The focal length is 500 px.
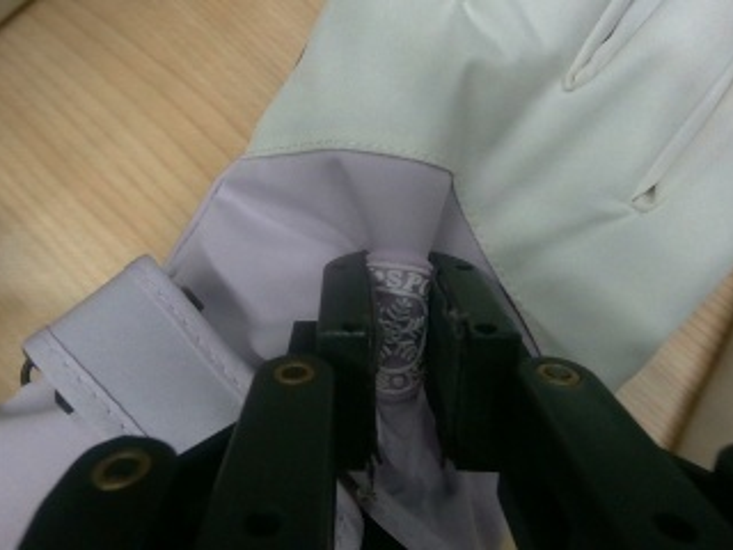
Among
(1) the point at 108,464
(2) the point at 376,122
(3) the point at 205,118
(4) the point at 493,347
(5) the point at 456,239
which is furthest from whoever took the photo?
(3) the point at 205,118

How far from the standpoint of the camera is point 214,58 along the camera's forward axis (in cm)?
17.4

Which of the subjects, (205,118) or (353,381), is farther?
(205,118)

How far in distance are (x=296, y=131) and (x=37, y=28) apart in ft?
0.479

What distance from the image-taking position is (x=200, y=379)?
0.073m

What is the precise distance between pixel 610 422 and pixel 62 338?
7.6cm

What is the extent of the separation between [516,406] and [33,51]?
201 mm

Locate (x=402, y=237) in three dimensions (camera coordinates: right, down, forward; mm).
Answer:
(7, -8, 103)

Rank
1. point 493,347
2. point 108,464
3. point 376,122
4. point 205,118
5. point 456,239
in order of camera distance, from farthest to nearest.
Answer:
point 205,118
point 456,239
point 376,122
point 493,347
point 108,464

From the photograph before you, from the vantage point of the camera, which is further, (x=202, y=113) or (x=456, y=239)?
(x=202, y=113)

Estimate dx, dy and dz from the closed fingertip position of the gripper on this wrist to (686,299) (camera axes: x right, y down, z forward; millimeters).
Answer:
(72, -1, 9)

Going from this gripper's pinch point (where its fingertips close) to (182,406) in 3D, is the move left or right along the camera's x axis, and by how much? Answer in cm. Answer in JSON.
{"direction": "left", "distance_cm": 3.1}

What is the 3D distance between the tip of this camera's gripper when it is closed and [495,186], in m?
0.038

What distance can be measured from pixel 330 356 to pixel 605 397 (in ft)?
0.126

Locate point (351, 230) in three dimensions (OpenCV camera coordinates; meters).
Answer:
(-0.003, -0.009, 0.103)

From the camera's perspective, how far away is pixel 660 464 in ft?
0.181

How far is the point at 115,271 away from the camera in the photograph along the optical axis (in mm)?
158

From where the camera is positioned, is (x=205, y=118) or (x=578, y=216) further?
(x=205, y=118)

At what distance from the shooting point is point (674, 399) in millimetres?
151

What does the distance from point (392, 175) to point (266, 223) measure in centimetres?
2.7

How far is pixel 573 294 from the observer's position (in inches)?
4.80

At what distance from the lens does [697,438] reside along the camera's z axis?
0.486 feet

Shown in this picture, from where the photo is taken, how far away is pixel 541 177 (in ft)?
0.378

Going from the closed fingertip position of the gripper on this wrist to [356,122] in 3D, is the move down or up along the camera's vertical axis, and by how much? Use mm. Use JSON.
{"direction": "up", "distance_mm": 36}

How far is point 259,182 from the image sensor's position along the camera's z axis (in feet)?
0.322

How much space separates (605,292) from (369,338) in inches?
2.83

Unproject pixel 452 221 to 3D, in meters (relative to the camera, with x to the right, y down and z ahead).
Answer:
(0.020, -0.013, 0.120)
